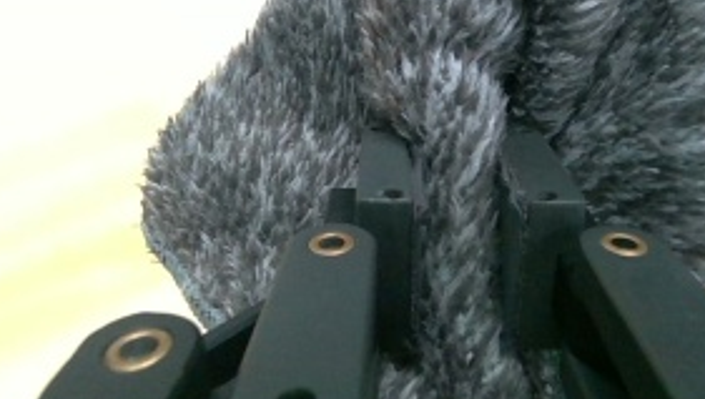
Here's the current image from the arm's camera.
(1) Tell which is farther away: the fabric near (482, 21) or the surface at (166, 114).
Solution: The surface at (166, 114).
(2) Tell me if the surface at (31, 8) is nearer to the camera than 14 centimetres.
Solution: No.
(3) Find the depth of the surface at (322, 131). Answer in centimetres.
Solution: Around 12.3 centimetres.
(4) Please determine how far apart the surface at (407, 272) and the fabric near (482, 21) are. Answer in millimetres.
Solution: Around 45 millimetres.
